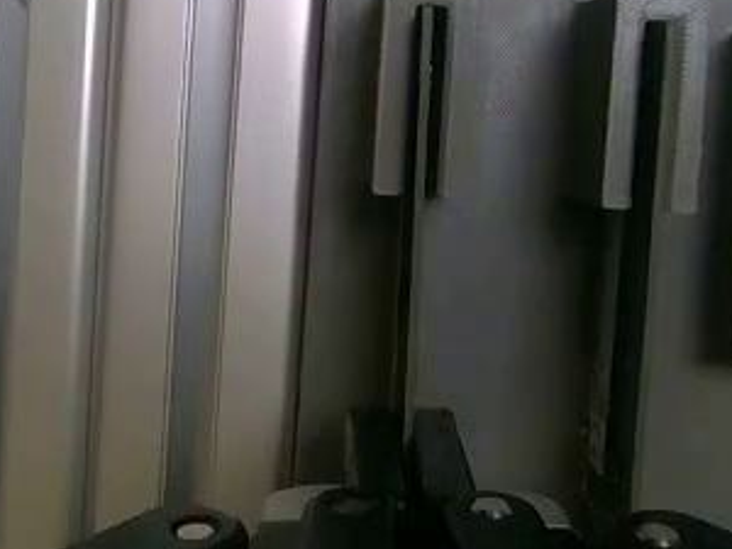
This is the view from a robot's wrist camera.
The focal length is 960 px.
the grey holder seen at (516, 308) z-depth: 17.7 centimeters.
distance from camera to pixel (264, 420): 18.5 centimeters.
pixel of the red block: Can't see any red block.
